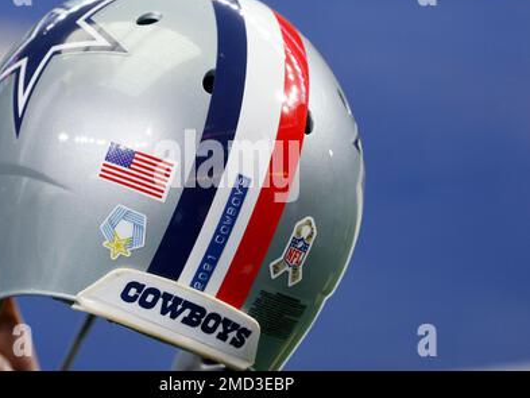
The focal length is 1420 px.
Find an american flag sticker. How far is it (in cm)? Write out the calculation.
Pixel: (138, 172)
Edge pixels: (104, 158), (170, 182)
Apparent span = √((170 − 104)² + (182 − 158)²) = 70 px
Real span ≈ 4.3 cm
Distance from the camera = focal length × real span ÷ apparent span = 1420 × 4.3 ÷ 70 = 87.2 cm
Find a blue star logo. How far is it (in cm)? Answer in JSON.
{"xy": [57, 42], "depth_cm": 90.2}
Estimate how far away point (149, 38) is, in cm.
89.0
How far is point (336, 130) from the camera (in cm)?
91.8
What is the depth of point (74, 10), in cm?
92.6
